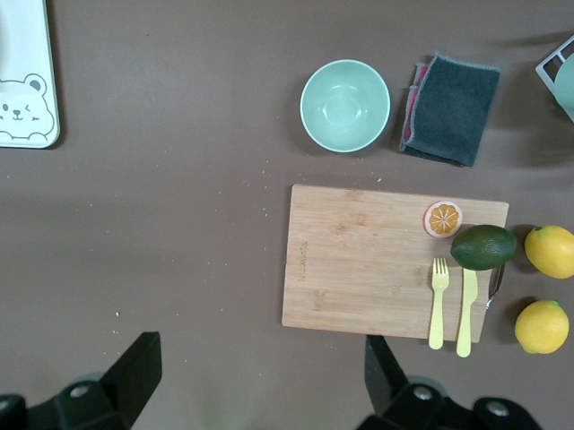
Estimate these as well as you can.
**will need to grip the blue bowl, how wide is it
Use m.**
0.119 metres

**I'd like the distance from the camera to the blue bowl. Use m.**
0.498 metres

